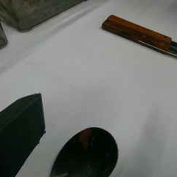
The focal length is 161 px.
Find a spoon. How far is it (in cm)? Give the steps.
Pixel: (85, 155)
Opposite edges: (59, 152), (117, 152)
Apparent size = 117 − 59 = 58 px
Real size ≈ 3.9 cm
Depth = focal length × real size / apparent size = 161 × 3.9 / 58 = 10.8 cm
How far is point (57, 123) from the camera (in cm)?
13.4
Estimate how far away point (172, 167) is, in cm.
12.3
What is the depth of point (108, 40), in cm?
21.9
